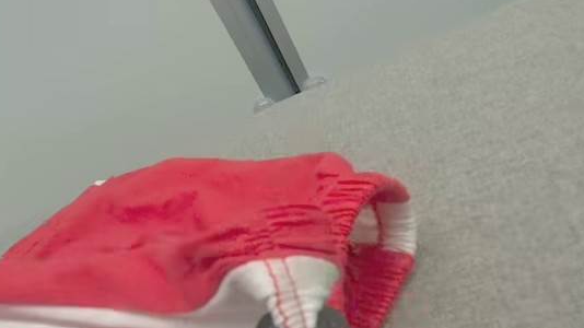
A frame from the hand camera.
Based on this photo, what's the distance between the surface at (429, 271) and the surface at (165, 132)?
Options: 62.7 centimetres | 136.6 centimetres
62.7 centimetres
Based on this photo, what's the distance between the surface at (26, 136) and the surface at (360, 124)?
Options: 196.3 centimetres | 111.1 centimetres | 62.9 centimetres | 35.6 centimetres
62.9 centimetres
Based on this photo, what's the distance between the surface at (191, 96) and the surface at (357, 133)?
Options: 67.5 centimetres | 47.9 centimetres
47.9 centimetres
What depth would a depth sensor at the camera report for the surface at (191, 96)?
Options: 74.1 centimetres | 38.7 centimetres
74.1 centimetres
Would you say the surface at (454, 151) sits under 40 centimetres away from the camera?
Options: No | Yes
Yes
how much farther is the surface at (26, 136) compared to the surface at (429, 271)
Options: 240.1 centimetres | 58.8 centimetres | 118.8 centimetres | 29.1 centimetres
58.8 centimetres
